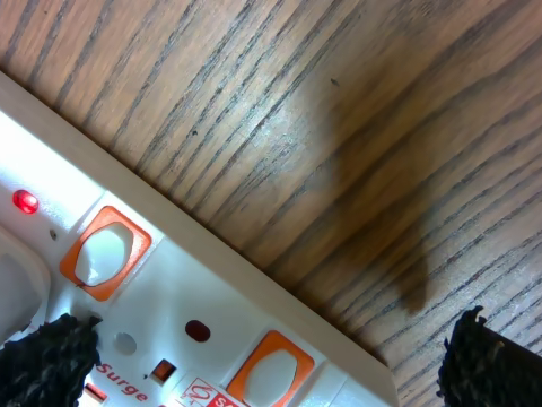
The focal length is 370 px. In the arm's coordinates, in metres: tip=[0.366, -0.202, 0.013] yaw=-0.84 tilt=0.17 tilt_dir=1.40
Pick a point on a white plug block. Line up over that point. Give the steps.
White plug block: pixel (104, 252)
Where the gripper would land: (274, 328)
Offset right in the image ~ -0.044 m
Offset up in the image ~ 0.022 m
Image right, in the arm's axes = (cos(yaw), sin(yaw)) = (cos(-0.84), sin(-0.84)) = (0.667, -0.745)
Image up, in the arm's axes = (-sin(yaw), cos(yaw)) = (0.745, 0.667)
Move = offset right * image right + offset up * image up = -0.044 * (0.667, -0.745) + 0.022 * (0.745, 0.667) = (-0.013, 0.047) m
New position = tip + move = (0.366, -0.202) + (-0.013, 0.047) = (0.353, -0.155) m
Length of the move = sqrt((-0.013)**2 + 0.047**2) = 0.049 m
Lined up to begin with (within 0.02 m)? 0.049 >= 0.02, so no
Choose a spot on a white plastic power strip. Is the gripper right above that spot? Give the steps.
White plastic power strip: pixel (19, 150)
Where the gripper would land: (274, 328)
Offset right in the image ~ -0.066 m
Offset up in the image ~ 0.047 m
Image right, in the arm's axes = (cos(yaw), sin(yaw)) = (cos(-0.84), sin(-0.84)) = (0.667, -0.745)
Image up, in the arm's axes = (-sin(yaw), cos(yaw)) = (0.745, 0.667)
Move = offset right * image right + offset up * image up = -0.066 * (0.667, -0.745) + 0.047 * (0.745, 0.667) = (-0.009, 0.081) m
New position = tip + move = (0.366, -0.202) + (-0.009, 0.081) = (0.357, -0.121) m
Length of the move = sqrt((-0.009)**2 + 0.081**2) = 0.081 m
Lined up (within 0.02 m)? 0.081 >= 0.02, so no
